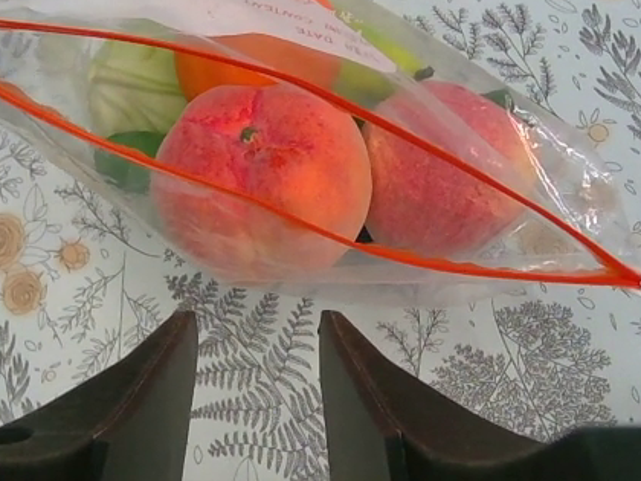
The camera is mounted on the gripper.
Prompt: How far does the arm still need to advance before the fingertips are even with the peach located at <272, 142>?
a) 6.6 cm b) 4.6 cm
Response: a

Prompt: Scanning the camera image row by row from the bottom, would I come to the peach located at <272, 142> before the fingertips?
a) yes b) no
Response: b

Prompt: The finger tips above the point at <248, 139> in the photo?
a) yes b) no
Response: b

